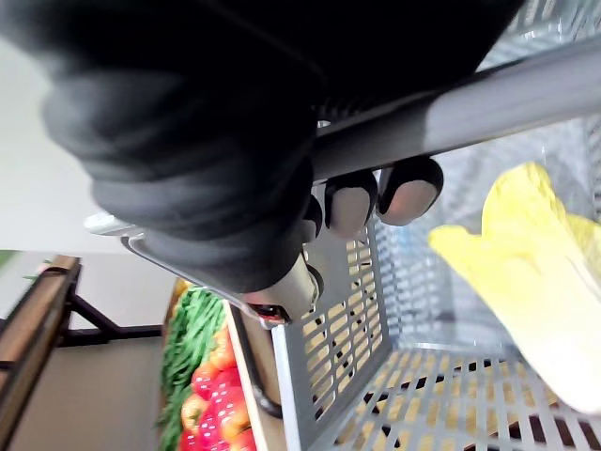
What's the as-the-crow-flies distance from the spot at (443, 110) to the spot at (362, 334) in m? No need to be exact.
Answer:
roughly 0.27 m
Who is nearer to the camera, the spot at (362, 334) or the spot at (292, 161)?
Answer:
the spot at (292, 161)
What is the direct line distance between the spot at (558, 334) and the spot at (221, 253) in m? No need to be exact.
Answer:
roughly 0.25 m
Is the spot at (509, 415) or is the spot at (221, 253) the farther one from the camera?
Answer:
the spot at (509, 415)
